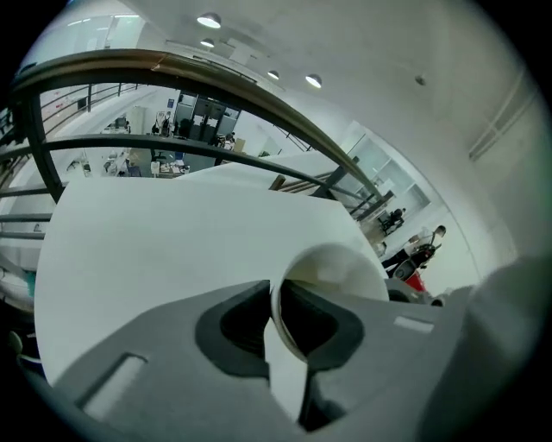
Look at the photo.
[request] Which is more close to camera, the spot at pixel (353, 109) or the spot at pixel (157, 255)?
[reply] the spot at pixel (157, 255)
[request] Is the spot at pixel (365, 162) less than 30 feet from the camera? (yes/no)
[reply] yes
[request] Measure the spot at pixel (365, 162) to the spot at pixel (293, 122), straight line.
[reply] roughly 18.9 feet
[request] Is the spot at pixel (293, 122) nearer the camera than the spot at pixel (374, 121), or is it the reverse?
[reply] the spot at pixel (293, 122)
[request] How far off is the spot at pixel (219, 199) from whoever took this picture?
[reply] roughly 1.0 feet
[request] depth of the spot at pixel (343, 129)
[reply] roughly 12.2 feet
